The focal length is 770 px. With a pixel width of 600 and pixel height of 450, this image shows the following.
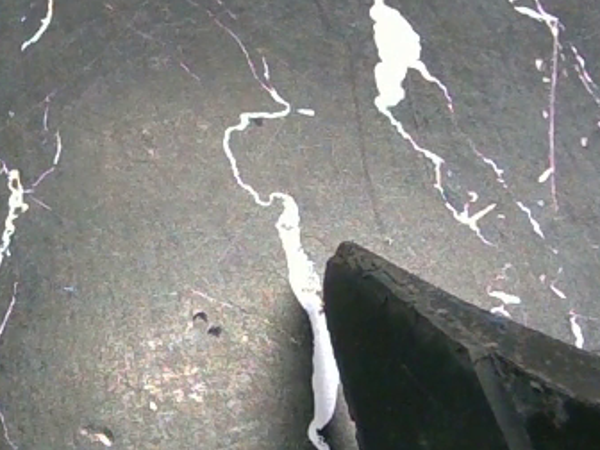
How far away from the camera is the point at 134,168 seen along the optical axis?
165 millimetres

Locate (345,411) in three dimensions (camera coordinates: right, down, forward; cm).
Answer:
(0.8, 3.6, 16.0)

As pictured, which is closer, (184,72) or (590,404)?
(590,404)

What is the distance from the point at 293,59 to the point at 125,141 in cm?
4.4

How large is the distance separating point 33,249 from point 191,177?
3.8 cm

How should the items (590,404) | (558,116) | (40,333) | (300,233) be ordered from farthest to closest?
1. (558,116)
2. (300,233)
3. (40,333)
4. (590,404)

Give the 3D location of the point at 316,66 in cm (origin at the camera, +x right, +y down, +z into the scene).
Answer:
(0.3, -3.7, 18.3)

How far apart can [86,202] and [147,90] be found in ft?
0.099

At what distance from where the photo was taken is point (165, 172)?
166 millimetres

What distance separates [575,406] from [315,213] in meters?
0.095

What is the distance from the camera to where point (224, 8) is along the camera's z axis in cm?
18.2

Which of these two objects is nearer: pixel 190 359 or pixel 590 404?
pixel 590 404

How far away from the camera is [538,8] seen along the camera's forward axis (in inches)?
7.95

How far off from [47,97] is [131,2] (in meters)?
0.032

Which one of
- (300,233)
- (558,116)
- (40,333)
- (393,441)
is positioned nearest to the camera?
(393,441)

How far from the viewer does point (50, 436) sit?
0.144 meters

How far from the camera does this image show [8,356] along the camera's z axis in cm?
14.6

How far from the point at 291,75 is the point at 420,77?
0.098 ft

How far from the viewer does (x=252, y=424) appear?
0.155 meters

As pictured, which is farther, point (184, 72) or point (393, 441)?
point (184, 72)

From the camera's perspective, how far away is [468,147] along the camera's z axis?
0.185m

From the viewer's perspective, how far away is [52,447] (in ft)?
0.471

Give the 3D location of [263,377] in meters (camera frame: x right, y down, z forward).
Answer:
(-0.008, 0.030, 0.158)
